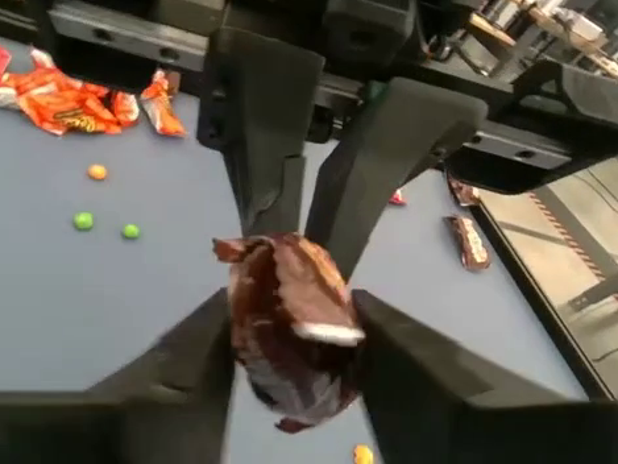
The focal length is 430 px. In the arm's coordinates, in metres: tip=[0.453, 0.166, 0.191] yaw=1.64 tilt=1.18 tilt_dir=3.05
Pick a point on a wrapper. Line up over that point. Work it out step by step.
Wrapper: at (297, 332)
Going straight down, the gripper lands at: (296, 300)
Error right in the picture ≈ -0.011 m
Error up in the picture ≈ -0.022 m
Picture right, in the arm's axes = (cos(yaw), sin(yaw)) = (cos(1.64), sin(1.64)) = (-0.069, 0.998)
Picture up, in the arm's axes = (-sin(yaw), cos(yaw)) = (-0.998, -0.069)
Move = error right * picture right + error up * picture up = -0.011 * (-0.069, 0.998) + (-0.022) * (-0.998, -0.069) = (0.023, -0.009) m
Goal = tip + move = (0.453, 0.166) + (0.023, -0.009) = (0.476, 0.157) m
Length of the move = sqrt(0.023^2 + (-0.009)^2) = 0.025 m
Lined up to begin with (within 0.02 m)? 0.025 >= 0.02, so no
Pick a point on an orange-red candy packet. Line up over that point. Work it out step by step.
Orange-red candy packet: at (168, 125)
Going straight down, the gripper lands at: (296, 300)
Error right in the picture ≈ -0.043 m
Error up in the picture ≈ 0.326 m
Picture right, in the arm's axes = (cos(yaw), sin(yaw)) = (cos(1.64), sin(1.64)) = (-0.069, 0.998)
Picture up, in the arm's axes = (-sin(yaw), cos(yaw)) = (-0.998, -0.069)
Move = error right * picture right + error up * picture up = -0.043 * (-0.069, 0.998) + 0.326 * (-0.998, -0.069) = (-0.322, -0.065) m
Goal = tip + move = (0.453, 0.166) + (-0.322, -0.065) = (0.131, 0.101) m
Length of the move = sqrt((-0.322)^2 + (-0.065)^2) = 0.328 m
Lined up to begin with (within 0.02 m)? 0.328 >= 0.02, so no
